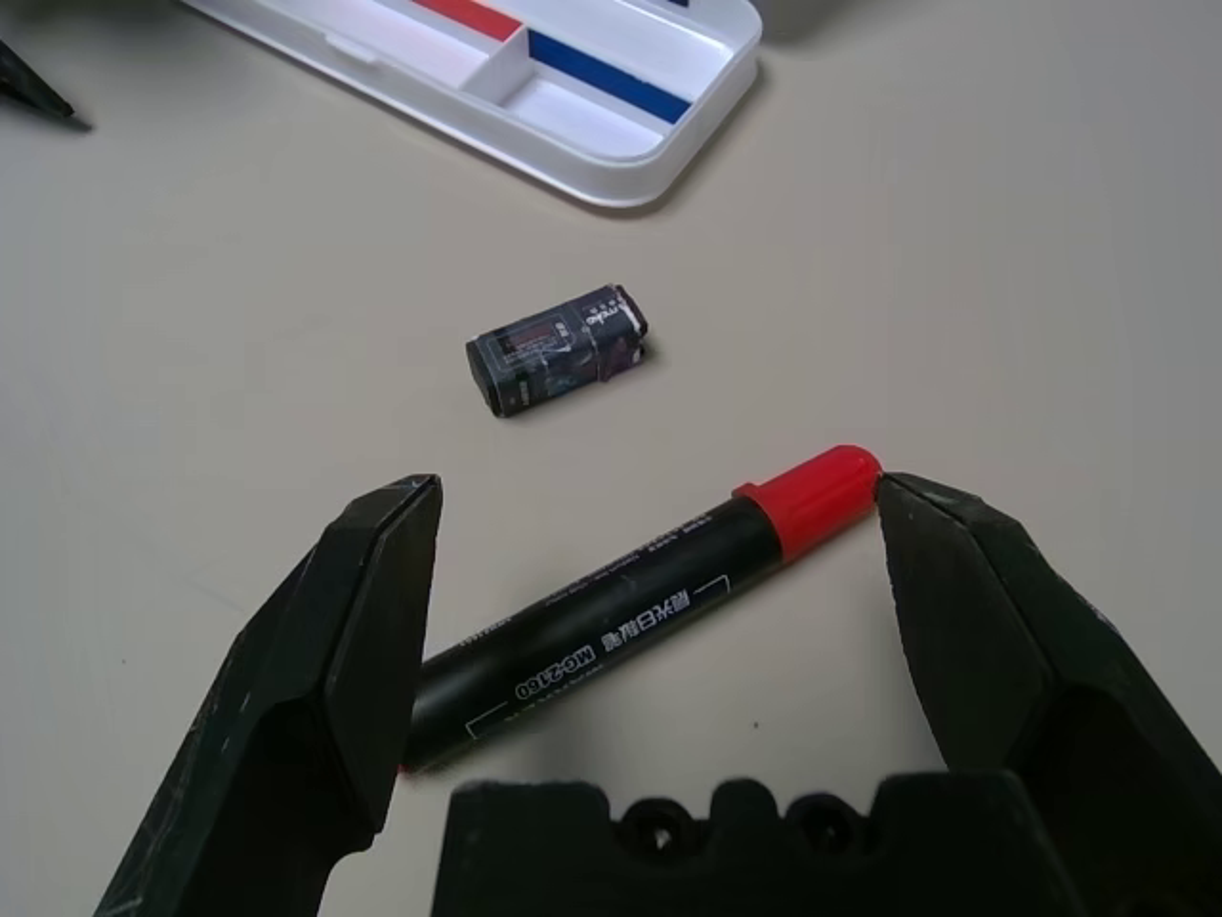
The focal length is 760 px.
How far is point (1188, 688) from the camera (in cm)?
16.2
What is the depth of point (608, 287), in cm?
19.0
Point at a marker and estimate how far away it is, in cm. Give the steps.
Position in the image: (655, 591)
Opposite edges: (613, 565), (655, 641)
Apparent size = sqrt((655 - 613)^2 + (641 - 565)^2) = 87 px
True size ≈ 1.9 cm
Distance = focal length * true size / apparent size = 760 * 1.9 / 87 = 16.6 cm
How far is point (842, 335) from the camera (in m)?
0.199
